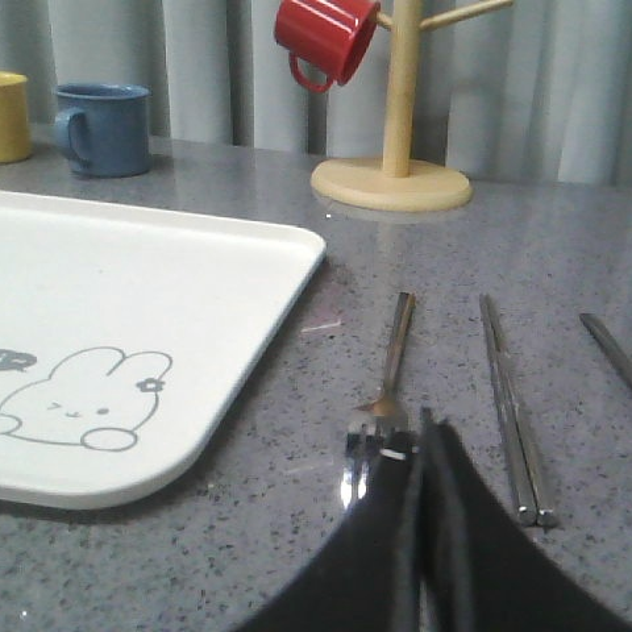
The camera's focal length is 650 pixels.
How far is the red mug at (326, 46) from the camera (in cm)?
55.2
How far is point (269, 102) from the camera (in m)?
0.71
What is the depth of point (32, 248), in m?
0.40
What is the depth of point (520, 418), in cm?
28.3
